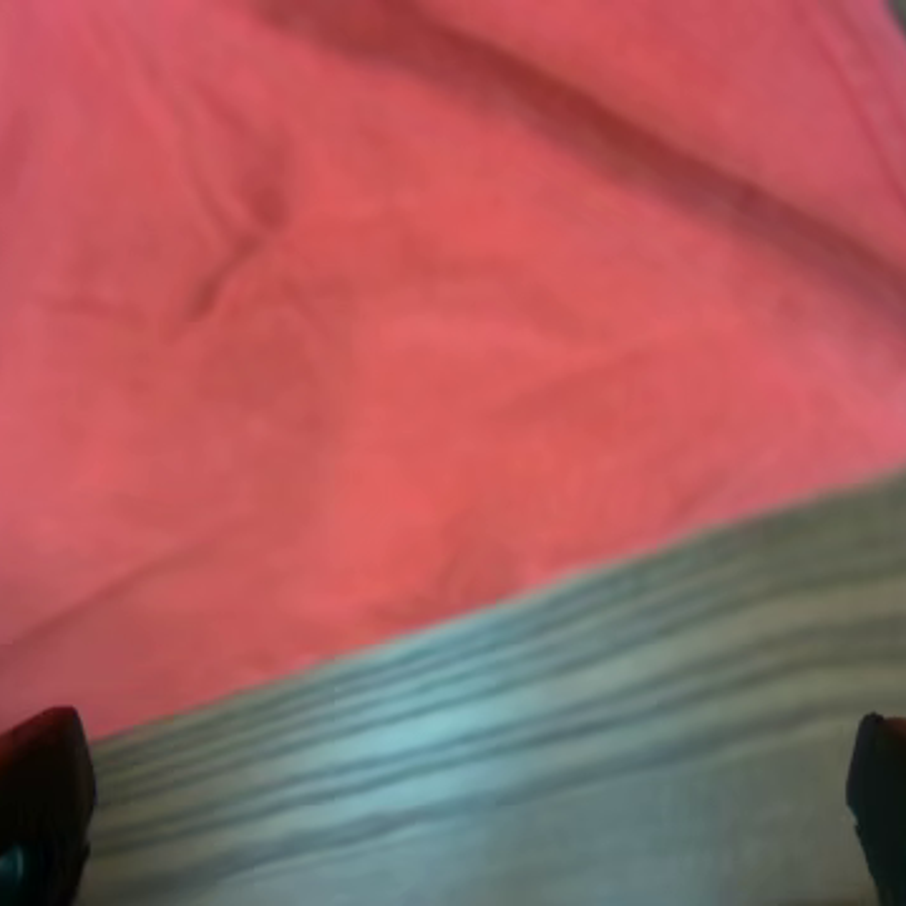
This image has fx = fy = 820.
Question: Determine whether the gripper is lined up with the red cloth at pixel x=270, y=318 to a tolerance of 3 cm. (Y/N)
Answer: N

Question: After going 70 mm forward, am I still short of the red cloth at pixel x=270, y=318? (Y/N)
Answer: Y

